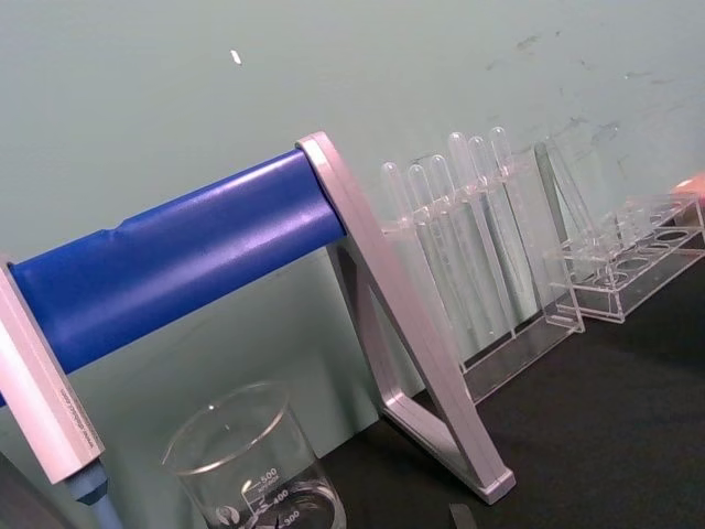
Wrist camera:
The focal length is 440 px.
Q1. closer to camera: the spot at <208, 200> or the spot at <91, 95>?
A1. The spot at <208, 200> is closest.

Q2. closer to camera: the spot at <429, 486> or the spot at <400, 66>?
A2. The spot at <429, 486> is closest.

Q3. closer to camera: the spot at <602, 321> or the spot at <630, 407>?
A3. The spot at <630, 407> is closest.

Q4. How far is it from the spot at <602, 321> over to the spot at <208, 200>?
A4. Close to 42.5 cm.

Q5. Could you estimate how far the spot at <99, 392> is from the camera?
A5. Its depth is about 36.8 cm.

